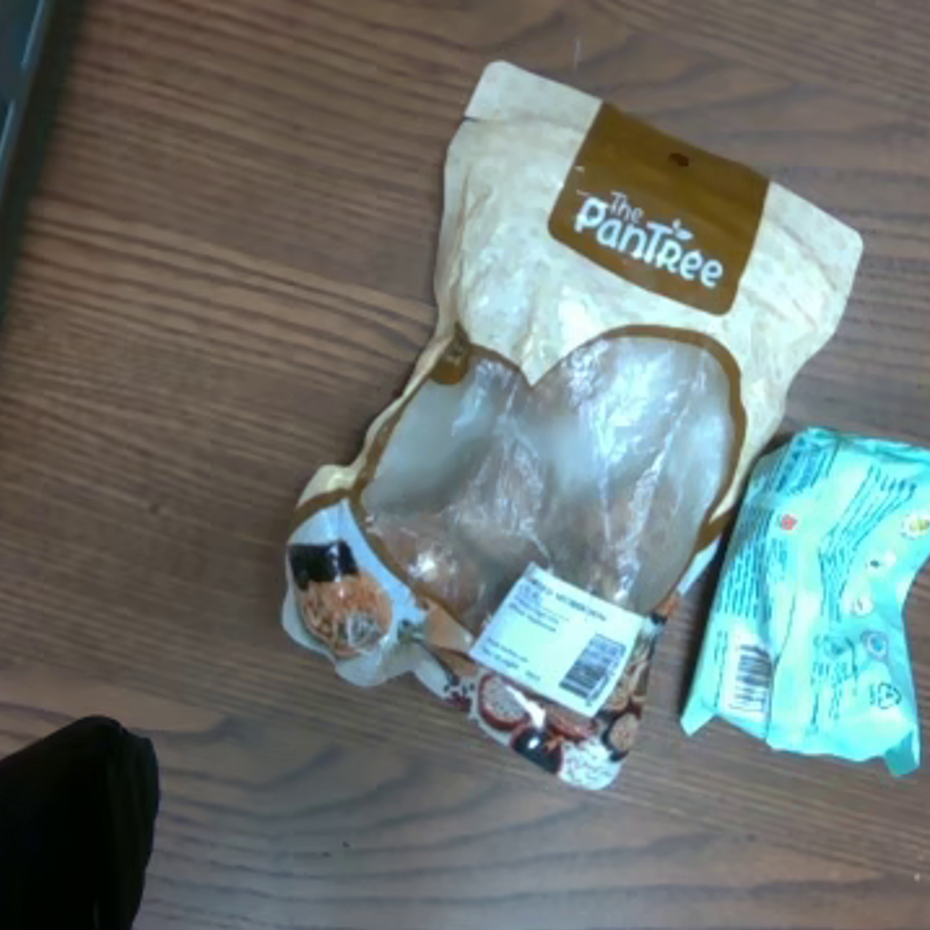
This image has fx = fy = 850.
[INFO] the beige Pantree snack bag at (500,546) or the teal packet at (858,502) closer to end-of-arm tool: beige Pantree snack bag
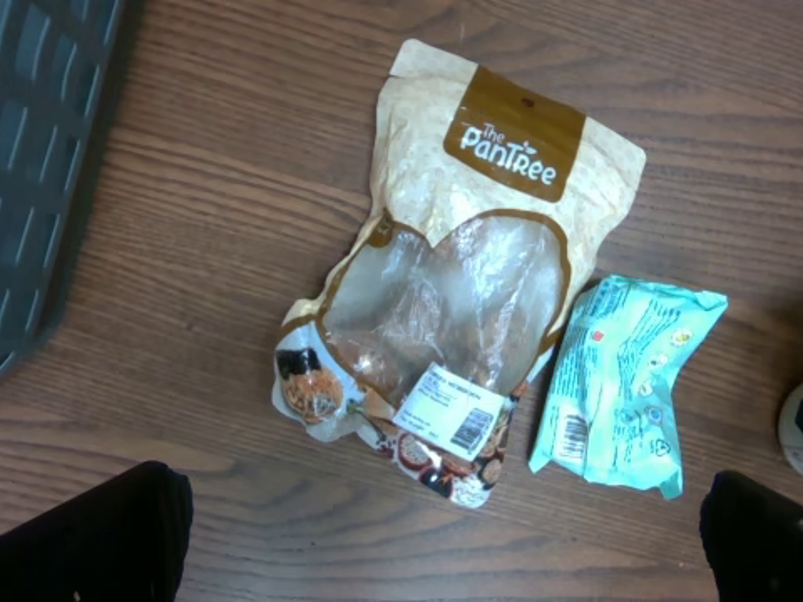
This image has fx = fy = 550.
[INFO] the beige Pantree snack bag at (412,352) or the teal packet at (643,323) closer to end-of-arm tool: beige Pantree snack bag
